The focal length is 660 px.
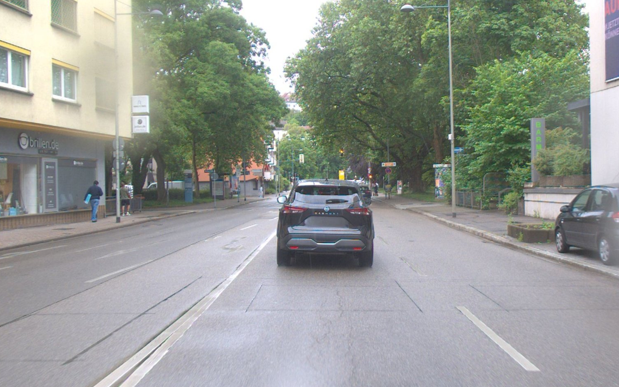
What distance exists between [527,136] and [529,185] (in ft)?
18.3

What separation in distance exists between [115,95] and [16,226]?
8.98 m

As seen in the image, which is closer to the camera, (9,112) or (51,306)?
(51,306)

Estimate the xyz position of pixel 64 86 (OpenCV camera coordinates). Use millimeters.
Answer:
(-10147, -4236, 27933)

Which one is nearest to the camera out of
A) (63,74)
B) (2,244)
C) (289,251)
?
(289,251)

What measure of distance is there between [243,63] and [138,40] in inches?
669

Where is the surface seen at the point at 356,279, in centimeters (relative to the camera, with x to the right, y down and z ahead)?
(77, 133, 1082)

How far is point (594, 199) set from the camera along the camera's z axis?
13106mm

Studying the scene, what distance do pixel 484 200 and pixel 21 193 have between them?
69.7 ft

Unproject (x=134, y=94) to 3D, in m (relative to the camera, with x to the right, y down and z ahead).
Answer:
(-8.95, -4.81, 34.36)

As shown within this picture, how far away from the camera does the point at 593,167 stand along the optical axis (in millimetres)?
21225

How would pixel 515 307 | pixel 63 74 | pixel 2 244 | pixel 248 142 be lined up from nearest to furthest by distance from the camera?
pixel 515 307
pixel 2 244
pixel 63 74
pixel 248 142

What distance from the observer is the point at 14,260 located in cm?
1559

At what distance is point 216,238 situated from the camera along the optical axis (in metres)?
18.8

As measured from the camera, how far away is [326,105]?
61.1 meters

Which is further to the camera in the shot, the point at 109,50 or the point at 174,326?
the point at 109,50

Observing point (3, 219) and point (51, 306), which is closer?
point (51, 306)

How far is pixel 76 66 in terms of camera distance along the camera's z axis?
1129 inches

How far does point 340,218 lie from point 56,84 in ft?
66.2

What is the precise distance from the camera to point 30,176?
2738 centimetres

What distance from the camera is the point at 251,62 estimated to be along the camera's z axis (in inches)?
2224

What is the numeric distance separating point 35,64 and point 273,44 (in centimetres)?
3198

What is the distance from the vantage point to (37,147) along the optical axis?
27.5 m
